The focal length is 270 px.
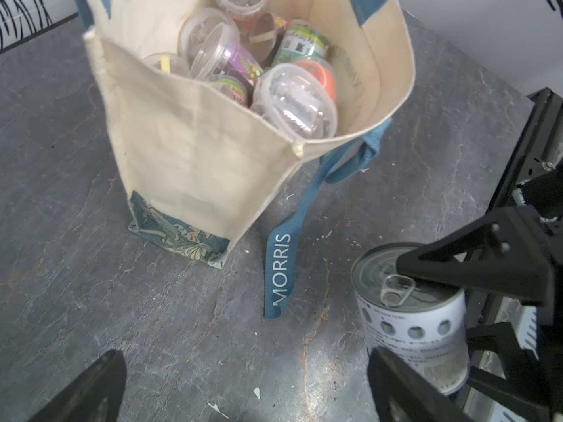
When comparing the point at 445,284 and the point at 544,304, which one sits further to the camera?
the point at 445,284

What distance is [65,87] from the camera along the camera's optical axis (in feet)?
1.162

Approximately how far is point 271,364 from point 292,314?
0.190 feet

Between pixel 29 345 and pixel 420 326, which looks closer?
pixel 420 326

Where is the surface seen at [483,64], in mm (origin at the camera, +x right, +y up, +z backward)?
(449, 311, -668)

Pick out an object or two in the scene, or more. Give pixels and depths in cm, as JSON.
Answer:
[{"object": "tin can", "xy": [403, 331], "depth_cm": 19.3}]

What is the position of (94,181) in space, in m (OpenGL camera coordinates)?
(-0.247, 0.037, -0.321)

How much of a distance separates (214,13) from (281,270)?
310mm

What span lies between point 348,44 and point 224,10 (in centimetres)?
15.5

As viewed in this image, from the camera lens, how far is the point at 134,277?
296 millimetres

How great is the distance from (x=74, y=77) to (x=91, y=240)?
247mm

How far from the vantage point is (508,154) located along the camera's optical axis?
0.543m

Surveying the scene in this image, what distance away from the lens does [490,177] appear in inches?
20.04

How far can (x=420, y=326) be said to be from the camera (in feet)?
0.615

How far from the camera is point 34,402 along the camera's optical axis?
232mm

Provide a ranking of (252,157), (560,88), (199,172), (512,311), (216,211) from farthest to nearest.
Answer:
(560,88) > (512,311) > (216,211) > (199,172) > (252,157)

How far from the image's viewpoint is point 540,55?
617 mm

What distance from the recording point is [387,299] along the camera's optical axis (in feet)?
0.655
